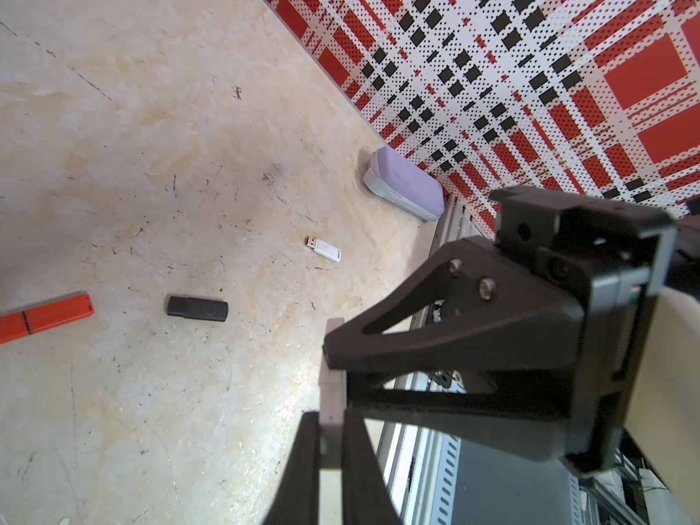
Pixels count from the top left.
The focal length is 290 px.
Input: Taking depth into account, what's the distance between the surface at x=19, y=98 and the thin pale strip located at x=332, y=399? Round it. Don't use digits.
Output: Thirty-six centimetres
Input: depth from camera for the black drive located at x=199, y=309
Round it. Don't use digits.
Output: Twenty-eight centimetres
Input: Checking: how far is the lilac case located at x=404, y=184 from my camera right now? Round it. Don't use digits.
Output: Fifty-one centimetres
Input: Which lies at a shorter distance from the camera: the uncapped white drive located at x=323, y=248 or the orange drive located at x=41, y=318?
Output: The orange drive
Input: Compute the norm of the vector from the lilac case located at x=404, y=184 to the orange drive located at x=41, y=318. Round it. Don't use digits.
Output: Forty-seven centimetres
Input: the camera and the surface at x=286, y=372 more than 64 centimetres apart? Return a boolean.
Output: False
